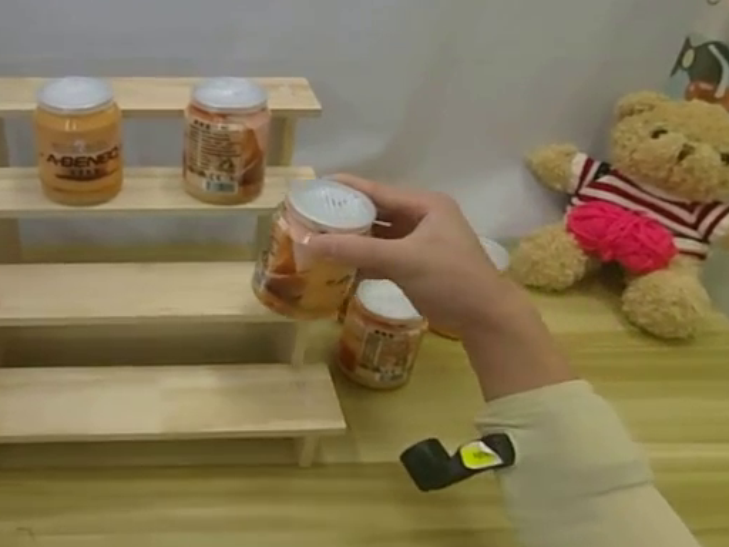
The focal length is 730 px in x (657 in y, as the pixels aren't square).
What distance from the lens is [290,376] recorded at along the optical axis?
0.58 meters

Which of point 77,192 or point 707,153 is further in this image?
point 707,153

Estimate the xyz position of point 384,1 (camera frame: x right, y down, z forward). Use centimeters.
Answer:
(2.1, -29.3, 71.3)

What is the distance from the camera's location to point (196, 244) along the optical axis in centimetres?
76.2

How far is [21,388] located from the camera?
513 millimetres

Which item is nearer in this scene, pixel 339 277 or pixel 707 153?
pixel 339 277

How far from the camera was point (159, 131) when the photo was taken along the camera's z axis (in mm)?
723

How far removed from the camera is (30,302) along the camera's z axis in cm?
50.3

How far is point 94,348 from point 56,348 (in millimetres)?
32

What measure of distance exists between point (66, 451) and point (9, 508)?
62 mm

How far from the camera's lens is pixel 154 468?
54.9 centimetres

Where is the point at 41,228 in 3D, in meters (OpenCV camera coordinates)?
(-0.358, -0.053, 0.761)

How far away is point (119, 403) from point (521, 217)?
0.53 meters

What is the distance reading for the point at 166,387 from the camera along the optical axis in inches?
21.54

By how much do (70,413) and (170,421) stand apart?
0.237ft

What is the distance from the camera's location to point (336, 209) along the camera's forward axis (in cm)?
48.2

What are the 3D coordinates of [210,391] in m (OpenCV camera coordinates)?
(-0.115, 0.100, 0.551)

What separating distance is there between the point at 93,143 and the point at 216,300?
157 millimetres

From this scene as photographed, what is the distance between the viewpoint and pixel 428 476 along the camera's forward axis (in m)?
0.47

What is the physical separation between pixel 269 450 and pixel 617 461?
9.71 inches
